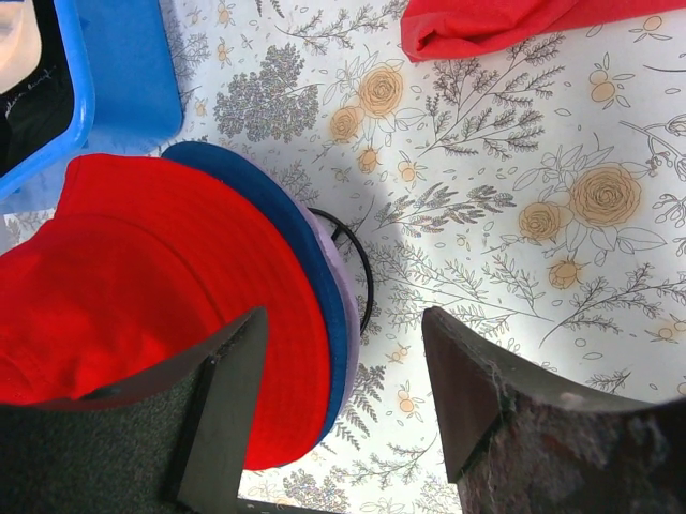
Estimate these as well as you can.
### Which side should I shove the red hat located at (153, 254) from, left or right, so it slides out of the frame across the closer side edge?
right

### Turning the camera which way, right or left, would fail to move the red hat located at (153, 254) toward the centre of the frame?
right

